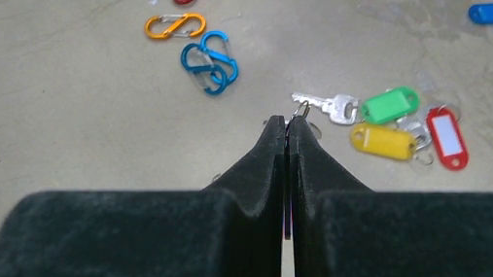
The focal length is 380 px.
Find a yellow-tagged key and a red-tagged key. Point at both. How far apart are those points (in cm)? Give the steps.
Yellow-tagged key: at (382, 141), depth: about 28.4 cm
Red-tagged key: at (442, 125), depth: about 29.1 cm
Offset in the image plane: about 4.9 cm
Depth offset = 29.1 - 28.4 = 0.7 cm
Total distance = sqrt(offset in the image plane^2 + depth offset^2) = sqrt(4.9^2 + 0.7^2) = 4.9 cm
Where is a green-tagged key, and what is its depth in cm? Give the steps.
Pixel: (386, 107)
Opposite edges: (385, 93), (395, 119)
Span in the image = sqrt((395 - 385)^2 + (119 - 93)^2) = 28 px
Actual span: about 2.2 cm
Distance from the camera = focal length * actual span / span in the image = 380 * 2.2 / 28 = 29.9 cm
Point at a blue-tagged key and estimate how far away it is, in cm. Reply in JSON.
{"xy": [483, 14], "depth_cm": 33.8}
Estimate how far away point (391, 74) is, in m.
0.315
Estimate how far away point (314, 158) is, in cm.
9.8
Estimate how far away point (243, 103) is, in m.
0.301
